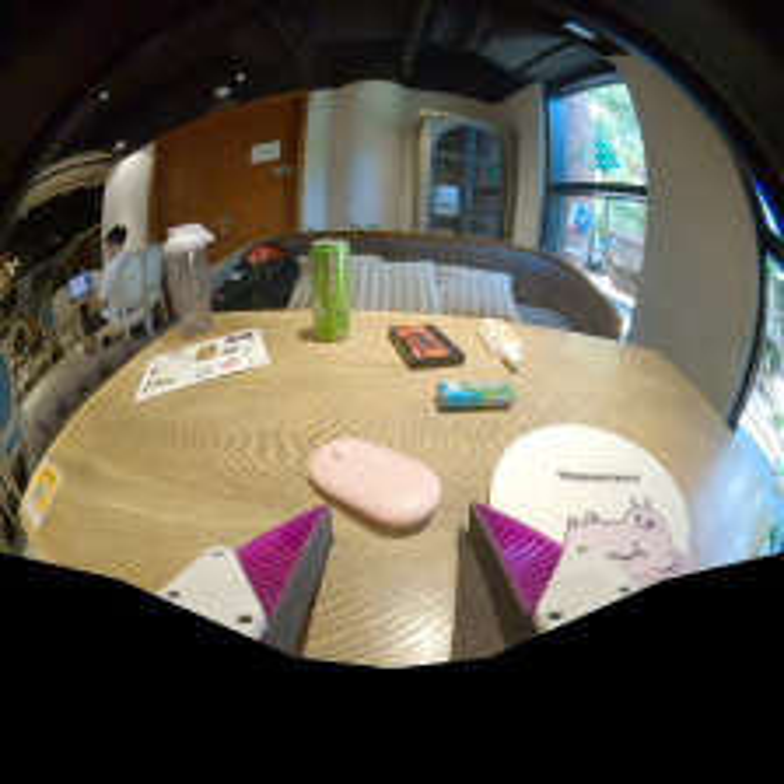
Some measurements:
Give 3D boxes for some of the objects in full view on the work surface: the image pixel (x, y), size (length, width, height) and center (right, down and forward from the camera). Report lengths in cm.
- pink computer mouse: [383, 484]; [10.0, 5.3, 2.2]; [-1.4, 6.9, 22.1] cm

